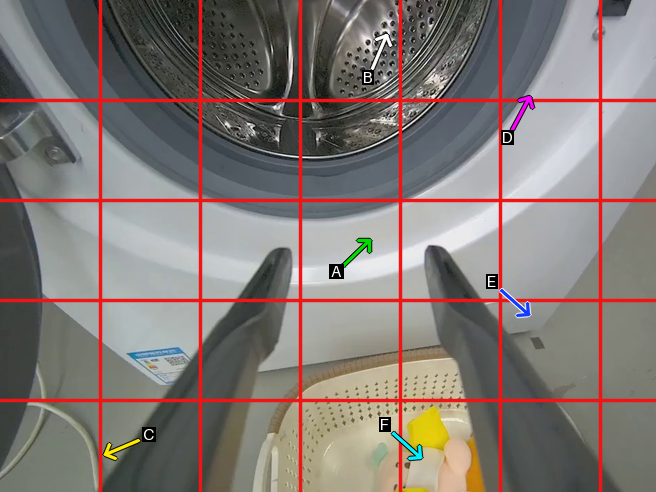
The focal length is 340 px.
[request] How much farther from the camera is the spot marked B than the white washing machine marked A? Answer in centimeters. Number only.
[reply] 18.9
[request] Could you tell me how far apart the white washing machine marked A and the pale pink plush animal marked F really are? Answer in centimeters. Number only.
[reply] 27.1
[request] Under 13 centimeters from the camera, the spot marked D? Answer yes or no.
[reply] no
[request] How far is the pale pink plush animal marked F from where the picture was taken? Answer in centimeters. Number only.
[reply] 39.2
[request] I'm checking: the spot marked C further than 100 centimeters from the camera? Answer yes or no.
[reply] no
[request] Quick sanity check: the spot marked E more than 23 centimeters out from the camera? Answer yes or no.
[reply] yes
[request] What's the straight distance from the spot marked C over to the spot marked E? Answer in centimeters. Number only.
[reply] 64.9
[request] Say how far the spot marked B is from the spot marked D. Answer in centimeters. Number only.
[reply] 38.5
